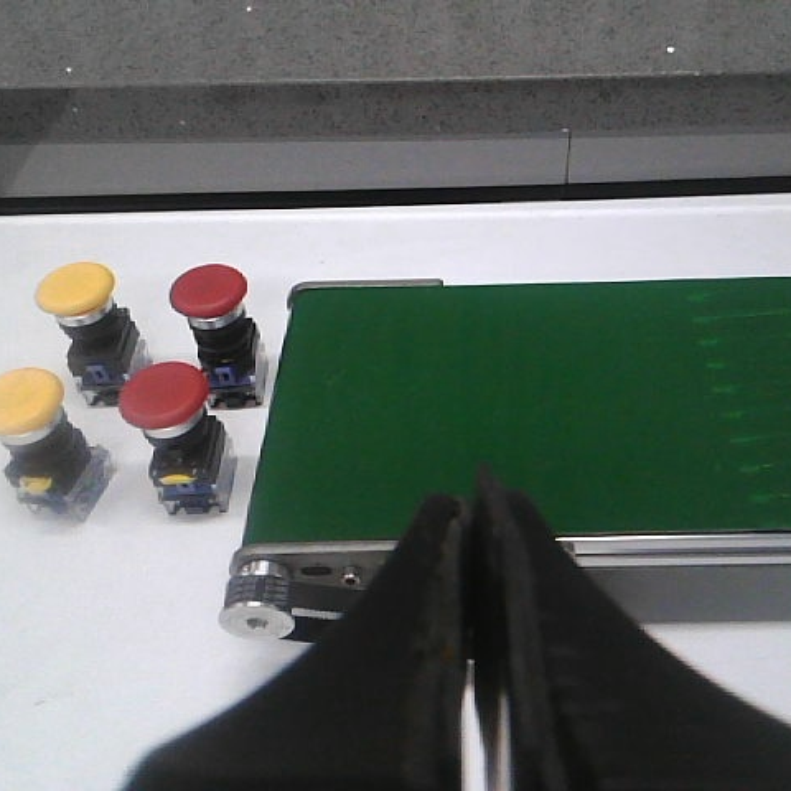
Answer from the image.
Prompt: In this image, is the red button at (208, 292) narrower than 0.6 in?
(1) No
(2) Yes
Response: 1

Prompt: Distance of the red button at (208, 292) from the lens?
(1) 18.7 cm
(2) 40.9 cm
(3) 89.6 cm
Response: 2

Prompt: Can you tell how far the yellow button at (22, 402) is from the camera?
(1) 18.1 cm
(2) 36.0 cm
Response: 2

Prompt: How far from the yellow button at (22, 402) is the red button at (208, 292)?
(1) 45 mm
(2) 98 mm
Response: 2

